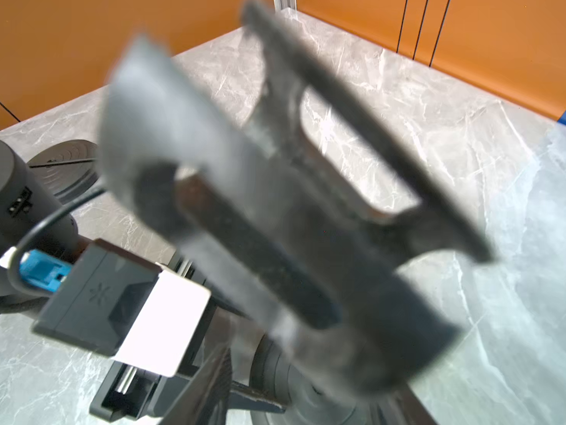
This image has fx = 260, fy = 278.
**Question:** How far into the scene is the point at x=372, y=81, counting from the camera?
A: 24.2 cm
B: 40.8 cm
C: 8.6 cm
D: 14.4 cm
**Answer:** B

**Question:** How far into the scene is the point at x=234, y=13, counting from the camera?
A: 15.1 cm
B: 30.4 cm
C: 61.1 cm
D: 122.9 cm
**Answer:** C

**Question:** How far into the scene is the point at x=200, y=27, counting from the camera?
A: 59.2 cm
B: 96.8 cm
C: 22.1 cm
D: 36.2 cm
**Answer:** A

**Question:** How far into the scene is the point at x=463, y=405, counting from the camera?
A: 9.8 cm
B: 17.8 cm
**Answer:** B

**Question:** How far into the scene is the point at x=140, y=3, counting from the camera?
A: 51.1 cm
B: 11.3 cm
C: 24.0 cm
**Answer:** A

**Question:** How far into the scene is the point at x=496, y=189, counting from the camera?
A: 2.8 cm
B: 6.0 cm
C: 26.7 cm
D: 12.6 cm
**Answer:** C

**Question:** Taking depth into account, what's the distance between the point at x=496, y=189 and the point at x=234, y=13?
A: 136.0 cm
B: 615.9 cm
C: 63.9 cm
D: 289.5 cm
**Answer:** C

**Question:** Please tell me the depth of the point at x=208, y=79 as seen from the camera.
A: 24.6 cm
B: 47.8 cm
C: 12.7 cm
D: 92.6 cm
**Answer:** B

